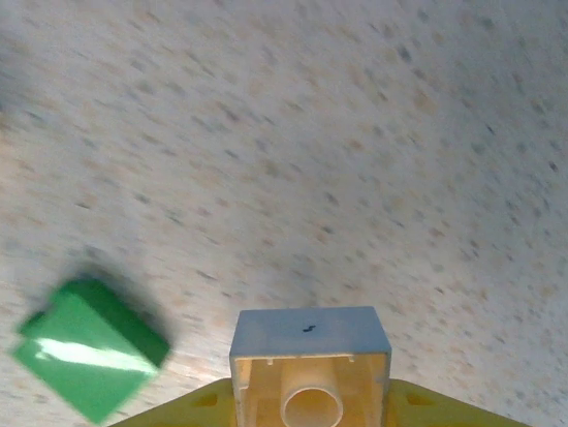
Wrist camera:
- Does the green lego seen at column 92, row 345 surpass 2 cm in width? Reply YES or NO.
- YES
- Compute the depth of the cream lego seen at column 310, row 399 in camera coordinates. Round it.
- 8 cm
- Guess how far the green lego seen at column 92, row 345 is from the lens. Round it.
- 13 cm
